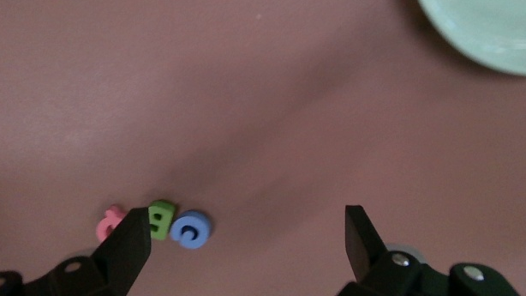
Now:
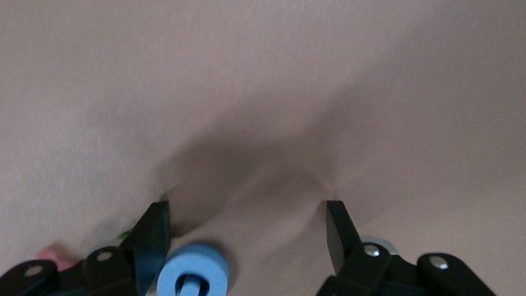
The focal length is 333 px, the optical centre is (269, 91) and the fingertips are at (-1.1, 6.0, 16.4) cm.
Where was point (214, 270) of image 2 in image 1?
[202, 226]
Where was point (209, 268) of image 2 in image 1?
[199, 225]
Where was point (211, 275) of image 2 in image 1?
[200, 228]
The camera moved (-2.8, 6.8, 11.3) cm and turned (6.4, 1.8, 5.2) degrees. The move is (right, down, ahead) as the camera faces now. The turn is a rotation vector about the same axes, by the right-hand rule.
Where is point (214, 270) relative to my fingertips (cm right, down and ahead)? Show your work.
In image 1: (202, 226)
Lens distortion: small
With the camera's turn undone = (202, 226) rotated by (-6.4, -1.8, -5.2) degrees = (202, 279)
Shift in x = 202 - 214 = -12 px
Pixels from centre = 202 - 269 = -67 px
Depth = (focal length * move right - pixels from centre * move ahead) / shift = (333 * (-2.8) - (-67) * 11.3) / (-12) = (-932.4 - (-757.1)) / (-12) = -175.3 / (-12) = 14.6 cm
Right of the camera = (x - centre x) * depth / focal length = (214 - 269) * 14.6 / 333 = -2.4 cm
Down from the camera = (y - centre y) * depth / focal length = (270 - 91) * 14.6 / 333 = 7.8 cm
Offset = (right, down, depth) - fingertips = (-2.4, 7.8, 14.6) - (-1.1, 6.0, 16.4) = (-1.3, 1.8, -1.8) cm
Between the fingers? maybe
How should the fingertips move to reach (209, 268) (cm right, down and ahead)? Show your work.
In image 1: (199, 225)
Lens distortion: small
With the camera's turn undone = (199, 225) rotated by (-6.4, -1.8, -5.2) degrees = (199, 278)
Shift in x = 199 - 209 = -10 px
Pixels from centre = 199 - 269 = -70 px
Depth = (focal length * move right - pixels from centre * move ahead) / shift = (333 * (-2.8) - (-70) * 11.3) / (-10) = (-932.4 - (-791)) / (-10) = -141.4 / (-10) = 14.1 cm
Right of the camera = (x - centre x) * depth / focal length = (209 - 269) * 14.1 / 333 = -2.5 cm
Down from the camera = (y - centre y) * depth / focal length = (268 - 91) * 14.1 / 333 = 7.5 cm
Offset = (right, down, depth) - fingertips = (-2.5, 7.5, 14.1) - (-1.1, 6.0, 16.4) = (-1.4, 1.5, -2.3) cm
Between the fingers? maybe
